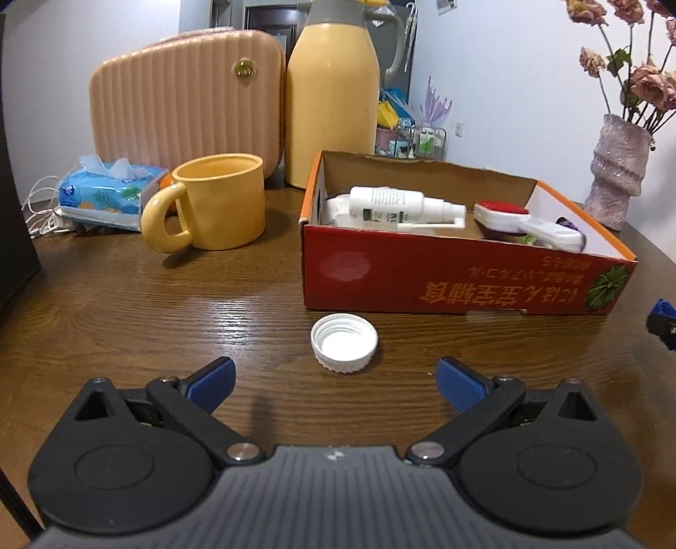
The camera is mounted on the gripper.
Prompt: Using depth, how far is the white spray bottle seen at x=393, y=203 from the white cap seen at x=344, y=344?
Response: That's roughly 11.9 centimetres.

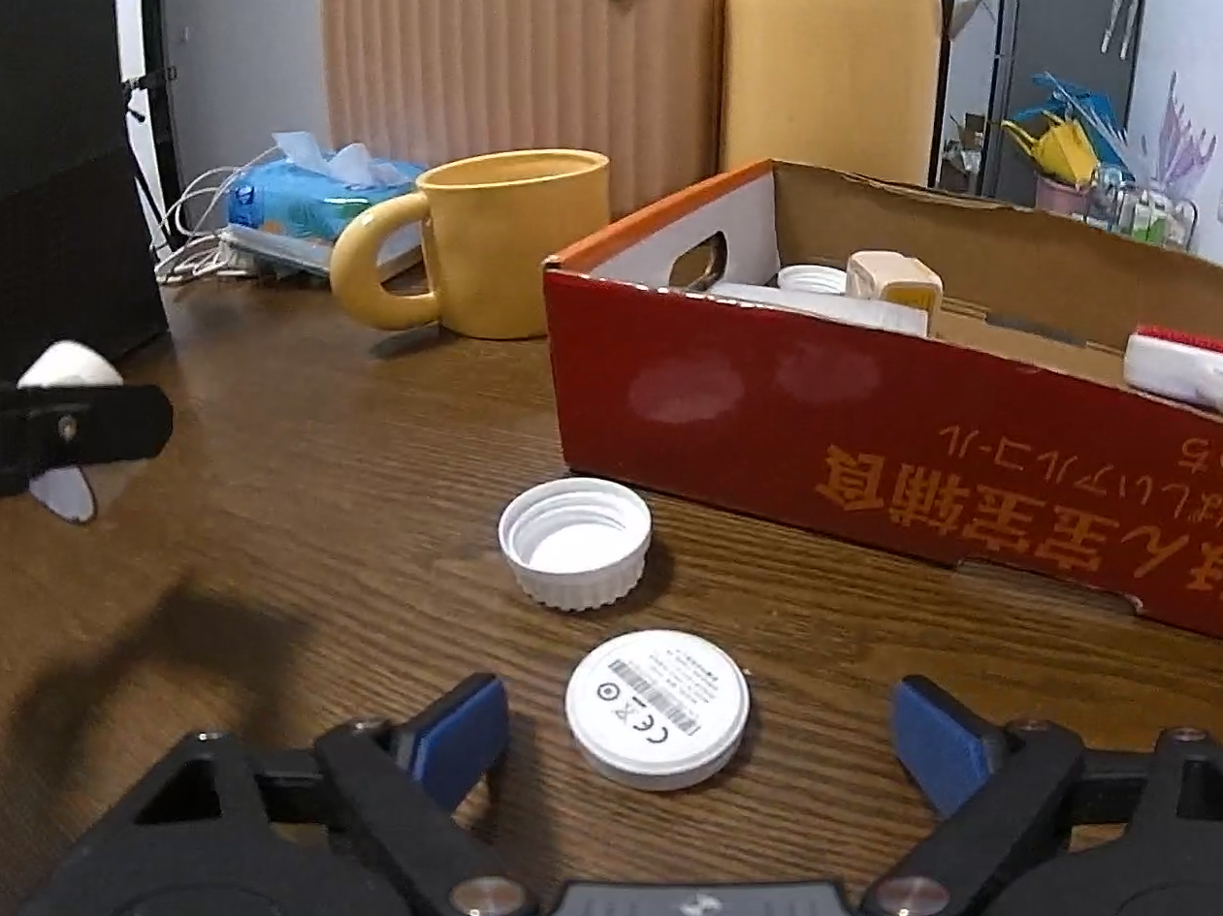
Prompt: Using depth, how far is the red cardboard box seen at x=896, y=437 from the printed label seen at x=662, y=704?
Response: That's roughly 8.9 centimetres.

